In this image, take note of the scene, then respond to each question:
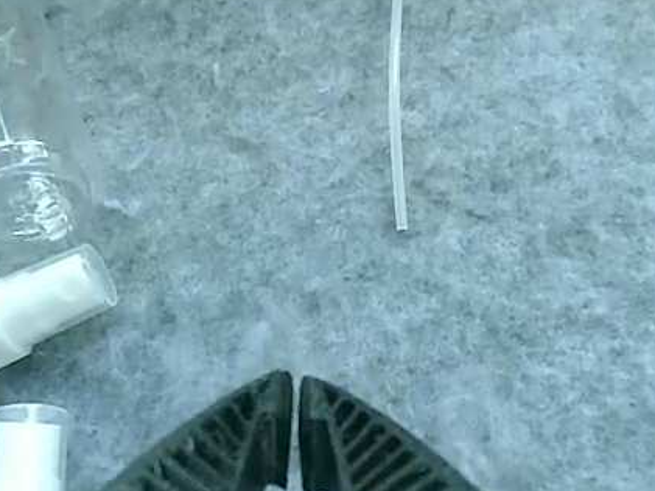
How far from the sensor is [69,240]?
18.8 cm

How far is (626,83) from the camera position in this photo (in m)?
0.191

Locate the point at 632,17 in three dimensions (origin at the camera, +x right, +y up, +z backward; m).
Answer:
(0.087, 0.065, -0.200)

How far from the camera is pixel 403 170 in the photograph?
188 mm

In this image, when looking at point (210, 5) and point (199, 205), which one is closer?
point (199, 205)

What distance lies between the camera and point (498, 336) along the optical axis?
16.6 centimetres

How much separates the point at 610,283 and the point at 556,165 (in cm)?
3.5

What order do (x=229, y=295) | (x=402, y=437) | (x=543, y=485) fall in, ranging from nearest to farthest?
1. (x=402, y=437)
2. (x=543, y=485)
3. (x=229, y=295)

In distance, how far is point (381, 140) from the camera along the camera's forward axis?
193 mm

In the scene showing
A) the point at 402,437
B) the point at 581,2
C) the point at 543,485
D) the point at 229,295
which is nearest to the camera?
the point at 402,437

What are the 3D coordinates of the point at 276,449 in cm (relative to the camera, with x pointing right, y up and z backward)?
(-0.9, -3.4, -11.7)

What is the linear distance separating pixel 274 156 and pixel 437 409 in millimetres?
82

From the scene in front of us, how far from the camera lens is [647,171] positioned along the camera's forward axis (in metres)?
0.179

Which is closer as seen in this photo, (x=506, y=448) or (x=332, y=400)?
(x=332, y=400)

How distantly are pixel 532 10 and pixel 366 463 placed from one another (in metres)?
0.154

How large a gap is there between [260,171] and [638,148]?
10.1 centimetres

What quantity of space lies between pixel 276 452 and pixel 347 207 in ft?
0.272

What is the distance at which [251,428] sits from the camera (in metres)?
0.112

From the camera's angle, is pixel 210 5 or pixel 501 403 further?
pixel 210 5

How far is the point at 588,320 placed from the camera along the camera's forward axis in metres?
0.165

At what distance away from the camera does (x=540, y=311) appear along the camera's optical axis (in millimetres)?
167

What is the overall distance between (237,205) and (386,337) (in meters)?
0.055

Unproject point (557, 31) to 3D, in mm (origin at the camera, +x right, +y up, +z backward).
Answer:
(66, 61, -201)
